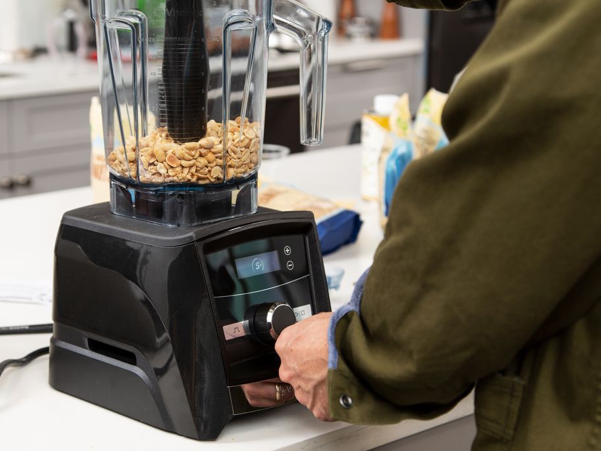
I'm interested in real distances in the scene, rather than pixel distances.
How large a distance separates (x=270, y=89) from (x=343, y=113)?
0.56 meters

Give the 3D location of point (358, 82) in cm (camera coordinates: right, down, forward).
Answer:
(22, -54, 367)

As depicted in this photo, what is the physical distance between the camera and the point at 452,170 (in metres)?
0.70

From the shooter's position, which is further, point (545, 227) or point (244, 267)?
point (244, 267)

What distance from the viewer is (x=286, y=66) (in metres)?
3.37

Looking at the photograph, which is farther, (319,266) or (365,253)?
(365,253)

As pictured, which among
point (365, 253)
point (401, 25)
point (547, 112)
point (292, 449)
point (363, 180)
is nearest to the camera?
point (547, 112)

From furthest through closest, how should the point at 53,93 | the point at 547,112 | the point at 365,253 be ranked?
the point at 53,93
the point at 365,253
the point at 547,112

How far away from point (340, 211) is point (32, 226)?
51 centimetres

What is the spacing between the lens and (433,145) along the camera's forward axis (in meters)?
1.69

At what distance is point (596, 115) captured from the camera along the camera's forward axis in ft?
2.10

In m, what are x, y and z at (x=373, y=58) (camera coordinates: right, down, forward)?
(0.27, -0.63, 3.70)

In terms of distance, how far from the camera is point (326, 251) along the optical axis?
1451mm

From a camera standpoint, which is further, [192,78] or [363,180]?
[363,180]

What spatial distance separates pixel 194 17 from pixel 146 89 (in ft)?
0.33

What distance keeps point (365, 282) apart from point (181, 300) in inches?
8.0

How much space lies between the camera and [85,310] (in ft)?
3.23

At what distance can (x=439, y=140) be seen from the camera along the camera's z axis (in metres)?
1.68

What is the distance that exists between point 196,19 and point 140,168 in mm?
164

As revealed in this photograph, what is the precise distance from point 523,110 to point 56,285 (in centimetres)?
55

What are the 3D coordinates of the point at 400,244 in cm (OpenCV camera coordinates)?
(7, 1, 73)

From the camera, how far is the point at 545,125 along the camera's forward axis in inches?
25.7

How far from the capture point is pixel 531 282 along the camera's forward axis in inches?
27.1
